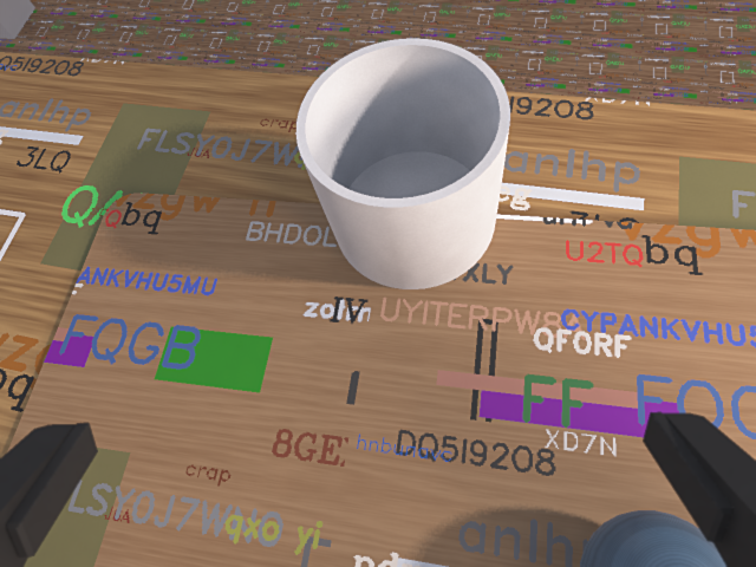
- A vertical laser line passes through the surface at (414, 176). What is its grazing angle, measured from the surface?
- 90°.
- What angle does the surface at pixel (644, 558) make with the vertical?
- 55°.
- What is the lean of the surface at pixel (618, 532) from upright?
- 27°.
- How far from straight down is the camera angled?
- 26°.
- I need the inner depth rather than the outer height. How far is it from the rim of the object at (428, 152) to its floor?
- 2.4 inches.
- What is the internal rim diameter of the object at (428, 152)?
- 2.6 inches.
